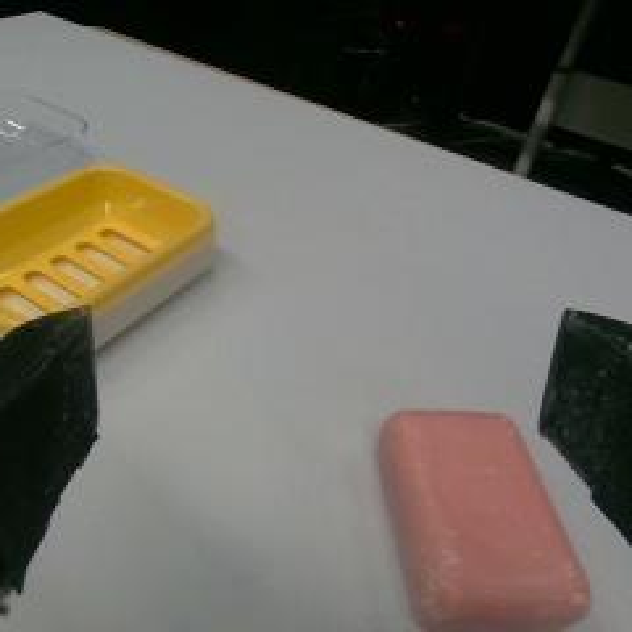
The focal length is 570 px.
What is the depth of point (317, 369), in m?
0.274
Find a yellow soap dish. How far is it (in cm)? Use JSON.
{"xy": [64, 248], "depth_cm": 30.9}
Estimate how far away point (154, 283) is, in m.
0.273
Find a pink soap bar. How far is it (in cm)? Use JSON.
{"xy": [480, 530], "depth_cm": 18.6}
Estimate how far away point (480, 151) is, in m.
1.872
